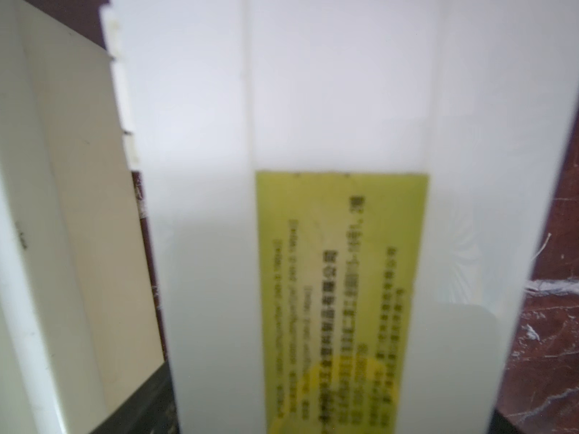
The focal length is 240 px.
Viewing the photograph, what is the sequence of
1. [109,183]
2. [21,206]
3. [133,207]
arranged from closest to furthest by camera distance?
[21,206] → [109,183] → [133,207]

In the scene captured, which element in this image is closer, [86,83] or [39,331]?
[39,331]

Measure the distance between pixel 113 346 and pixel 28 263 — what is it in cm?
6.6

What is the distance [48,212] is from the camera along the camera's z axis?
4.52 inches

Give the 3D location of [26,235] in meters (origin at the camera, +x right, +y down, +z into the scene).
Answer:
(-0.106, 0.007, 0.106)

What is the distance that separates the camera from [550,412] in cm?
17.8

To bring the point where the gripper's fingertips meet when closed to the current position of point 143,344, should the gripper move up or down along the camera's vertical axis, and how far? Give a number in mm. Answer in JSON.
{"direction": "down", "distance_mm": 32}

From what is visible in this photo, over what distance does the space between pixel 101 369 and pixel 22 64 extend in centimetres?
13.8

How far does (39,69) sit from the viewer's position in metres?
0.113

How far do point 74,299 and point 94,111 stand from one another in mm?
95

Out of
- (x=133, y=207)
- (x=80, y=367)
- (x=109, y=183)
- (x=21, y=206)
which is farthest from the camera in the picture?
(x=133, y=207)

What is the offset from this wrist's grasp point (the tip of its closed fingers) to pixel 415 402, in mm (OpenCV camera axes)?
(21, -11, -43)

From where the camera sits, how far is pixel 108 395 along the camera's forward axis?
141mm

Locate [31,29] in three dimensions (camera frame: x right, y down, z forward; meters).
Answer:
(-0.110, -0.075, 0.110)

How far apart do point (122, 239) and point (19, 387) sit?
0.241 ft

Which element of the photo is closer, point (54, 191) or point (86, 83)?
point (54, 191)

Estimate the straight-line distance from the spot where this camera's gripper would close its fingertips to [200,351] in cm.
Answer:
5.4

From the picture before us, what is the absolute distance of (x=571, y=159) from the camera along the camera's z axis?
0.475 feet

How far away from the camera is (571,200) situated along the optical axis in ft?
0.490

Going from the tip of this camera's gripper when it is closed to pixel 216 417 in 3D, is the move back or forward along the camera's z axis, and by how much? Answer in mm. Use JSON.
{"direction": "back", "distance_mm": 38}

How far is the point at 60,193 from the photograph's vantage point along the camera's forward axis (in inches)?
4.77

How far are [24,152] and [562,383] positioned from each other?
13.84 inches

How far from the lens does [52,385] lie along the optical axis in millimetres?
114

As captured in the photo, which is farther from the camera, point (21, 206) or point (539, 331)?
point (539, 331)

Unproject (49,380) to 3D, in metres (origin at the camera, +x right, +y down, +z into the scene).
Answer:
(-0.104, 0.066, 0.113)

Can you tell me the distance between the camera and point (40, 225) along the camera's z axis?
4.37 inches

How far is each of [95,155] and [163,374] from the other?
0.131 meters
